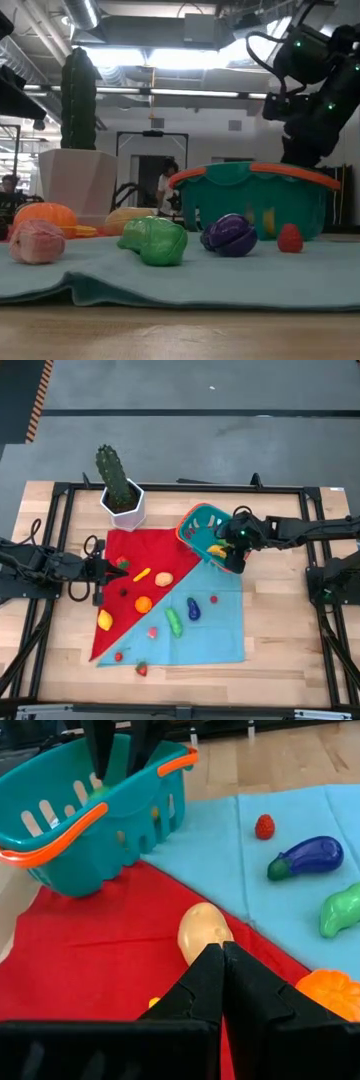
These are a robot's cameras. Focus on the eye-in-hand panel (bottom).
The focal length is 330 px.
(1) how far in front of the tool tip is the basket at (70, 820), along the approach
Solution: 175 mm
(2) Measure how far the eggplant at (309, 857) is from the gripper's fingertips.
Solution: 229 mm
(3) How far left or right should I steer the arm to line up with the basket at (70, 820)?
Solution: Left 110 mm
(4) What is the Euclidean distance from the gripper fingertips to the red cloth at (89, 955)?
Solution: 203 mm
